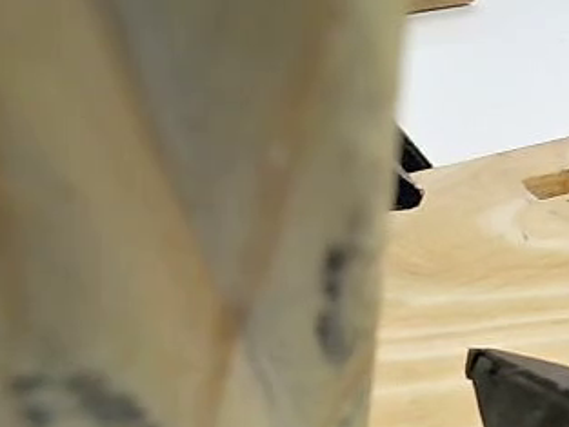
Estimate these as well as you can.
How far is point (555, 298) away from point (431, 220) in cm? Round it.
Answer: 5
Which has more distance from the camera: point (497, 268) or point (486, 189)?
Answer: point (486, 189)
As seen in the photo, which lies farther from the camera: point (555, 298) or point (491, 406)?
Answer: point (555, 298)
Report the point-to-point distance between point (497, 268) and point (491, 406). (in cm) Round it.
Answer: 10
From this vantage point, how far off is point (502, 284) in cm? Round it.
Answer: 17
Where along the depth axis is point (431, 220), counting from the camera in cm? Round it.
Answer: 19
